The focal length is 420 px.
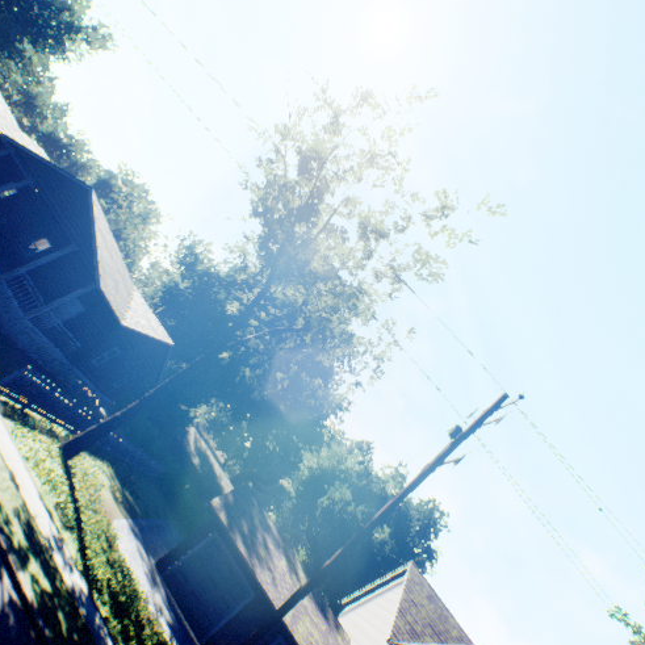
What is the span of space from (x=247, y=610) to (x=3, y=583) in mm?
15063

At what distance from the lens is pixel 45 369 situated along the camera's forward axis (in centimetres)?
2298

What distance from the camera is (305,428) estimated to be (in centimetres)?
5337

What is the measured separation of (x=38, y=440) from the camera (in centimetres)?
1502

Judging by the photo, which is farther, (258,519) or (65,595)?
(258,519)

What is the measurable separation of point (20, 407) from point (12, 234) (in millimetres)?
16266

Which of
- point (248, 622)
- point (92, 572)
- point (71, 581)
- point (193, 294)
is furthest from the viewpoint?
point (193, 294)

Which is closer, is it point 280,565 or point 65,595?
point 65,595

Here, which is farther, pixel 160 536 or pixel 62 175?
pixel 160 536

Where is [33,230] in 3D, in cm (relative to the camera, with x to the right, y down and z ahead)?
(-1828, -586, 2630)

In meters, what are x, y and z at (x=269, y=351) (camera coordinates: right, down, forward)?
(-2.53, 1.34, 20.21)

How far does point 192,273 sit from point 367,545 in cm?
3708

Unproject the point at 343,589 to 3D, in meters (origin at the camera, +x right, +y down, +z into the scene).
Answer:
(2.45, 31.29, 50.87)

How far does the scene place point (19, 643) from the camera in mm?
7649

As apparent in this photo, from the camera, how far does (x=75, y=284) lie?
998 inches

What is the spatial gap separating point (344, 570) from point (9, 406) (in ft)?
154

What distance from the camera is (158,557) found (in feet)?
72.1

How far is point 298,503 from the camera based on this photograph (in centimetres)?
5662

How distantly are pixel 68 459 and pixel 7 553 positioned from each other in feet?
29.6

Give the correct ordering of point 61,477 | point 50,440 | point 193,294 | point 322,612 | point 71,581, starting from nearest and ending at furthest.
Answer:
point 71,581, point 61,477, point 50,440, point 322,612, point 193,294

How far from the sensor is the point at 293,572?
24.1 metres

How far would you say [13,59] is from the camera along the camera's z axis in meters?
69.7

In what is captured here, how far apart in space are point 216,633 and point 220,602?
3.88 feet
